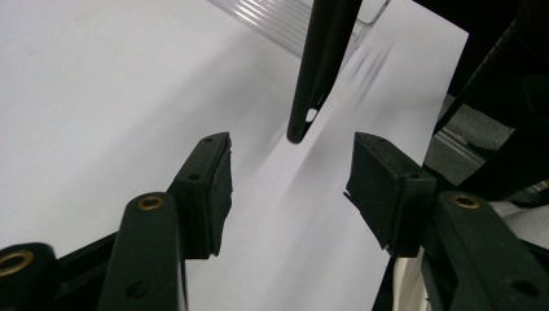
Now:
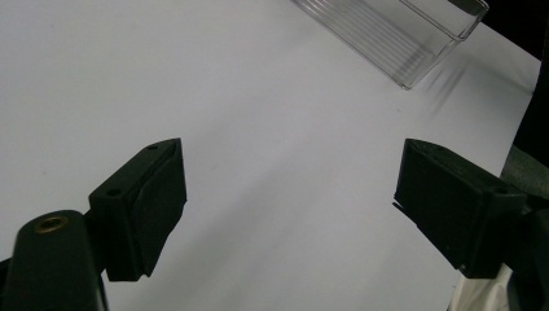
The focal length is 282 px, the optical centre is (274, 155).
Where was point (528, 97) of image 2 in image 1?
[452, 68]
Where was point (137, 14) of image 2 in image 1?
[32, 39]
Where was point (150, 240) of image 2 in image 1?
on the gripper
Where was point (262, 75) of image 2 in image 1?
[178, 87]
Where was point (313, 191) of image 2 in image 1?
[240, 199]
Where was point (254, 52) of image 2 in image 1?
[168, 63]
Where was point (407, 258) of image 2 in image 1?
[338, 249]
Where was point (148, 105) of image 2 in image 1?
[53, 139]
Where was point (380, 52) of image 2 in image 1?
[303, 43]
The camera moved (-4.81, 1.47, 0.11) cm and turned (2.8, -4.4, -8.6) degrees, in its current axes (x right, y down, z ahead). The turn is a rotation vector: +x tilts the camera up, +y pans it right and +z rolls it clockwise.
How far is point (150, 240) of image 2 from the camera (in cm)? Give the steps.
In image 1: it moves with the camera, so can't triangulate
Depth by eye ≈ 7.6 cm
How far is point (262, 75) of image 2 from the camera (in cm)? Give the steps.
In image 1: (178, 87)
Lens distortion: small
With the camera's turn undone = (178, 87) rotated by (-2.8, 4.4, 8.6) degrees = (212, 91)
Shift in x = 212 - 262 = -50 px
Pixels from centre = 212 - 274 = -62 px
Depth = (focal length * move right - pixels from centre * move ahead) / shift = (282 * (-4.81) - (-62) * 0.11) / (-50) = (-1356.42 - (-6.82)) / (-50) = -1349.6 / (-50) = 27.0 cm
